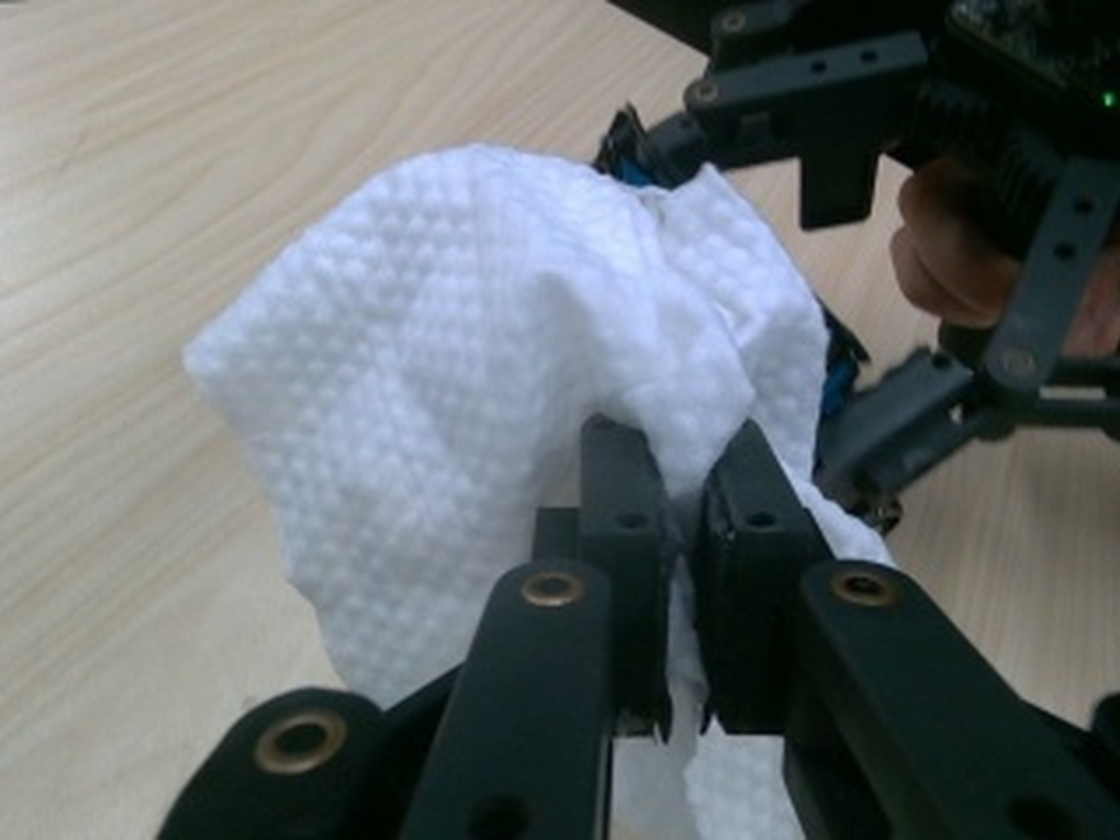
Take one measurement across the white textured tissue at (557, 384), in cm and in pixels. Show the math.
Physical size ≈ 8.4 cm
Edge pixels: (258, 472), (816, 309)
Size in pixels = sqrt((816 - 258)^2 + (472 - 309)^2) = 581 px
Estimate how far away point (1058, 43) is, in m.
0.137
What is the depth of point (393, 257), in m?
0.106
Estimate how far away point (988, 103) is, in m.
0.148
